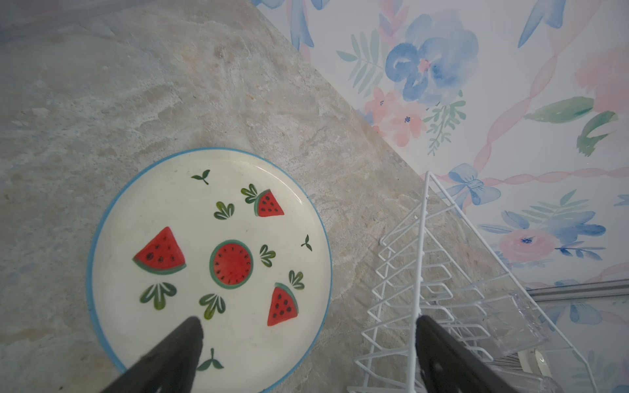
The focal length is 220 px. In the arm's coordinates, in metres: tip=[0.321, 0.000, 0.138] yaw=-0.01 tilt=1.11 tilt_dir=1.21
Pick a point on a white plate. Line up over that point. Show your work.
White plate: at (164, 198)
Going straight down, the gripper lands at: (222, 336)
Error right in the image ~ -0.070 m
Error up in the image ~ 0.099 m
Image right, in the arm's axes = (cos(yaw), sin(yaw)) = (cos(-0.01), sin(-0.01)) = (1.000, -0.010)
Image up, in the arm's axes = (-sin(yaw), cos(yaw)) = (0.010, 1.000)
Move = error right * image right + error up * image up = -0.070 * (1.000, -0.010) + 0.099 * (0.010, 1.000) = (-0.069, 0.100) m
Target = tip + move = (0.321, 0.000) + (-0.069, 0.100) = (0.252, 0.100) m
Distance to move = sqrt((-0.069)**2 + 0.100**2) = 0.121 m
Already lined up (within 0.02 m)? 0.121 >= 0.02, so no
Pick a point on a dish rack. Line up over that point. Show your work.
Dish rack: at (488, 306)
Going straight down, the gripper lands at: (222, 336)
Error right in the image ~ 0.359 m
Error up in the image ~ 0.035 m
Image right, in the arm's axes = (cos(yaw), sin(yaw)) = (cos(-0.01), sin(-0.01)) = (1.000, -0.010)
Image up, in the arm's axes = (-sin(yaw), cos(yaw)) = (0.010, 1.000)
Move = error right * image right + error up * image up = 0.359 * (1.000, -0.010) + 0.035 * (0.010, 1.000) = (0.359, 0.031) m
Target = tip + move = (0.321, 0.000) + (0.359, 0.031) = (0.680, 0.031) m
Distance to move = sqrt(0.359**2 + 0.031**2) = 0.360 m
Already lined up (within 0.02 m)? 0.360 >= 0.02, so no
